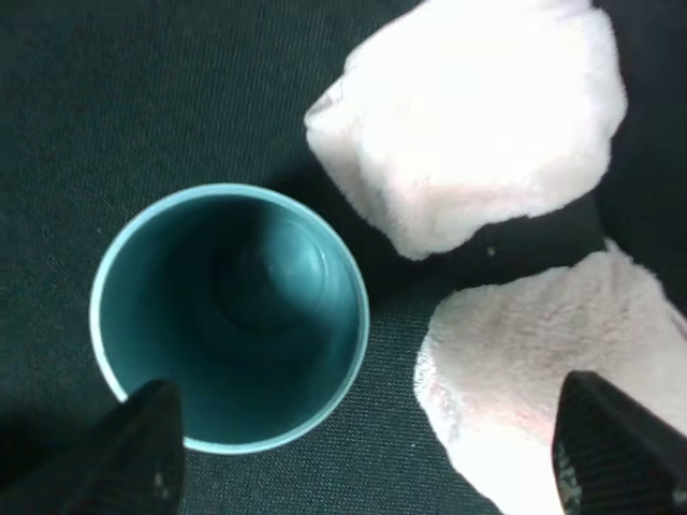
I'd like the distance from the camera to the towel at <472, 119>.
approx. 0.197 meters
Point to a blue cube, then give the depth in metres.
No blue cube in view, so I can't say.
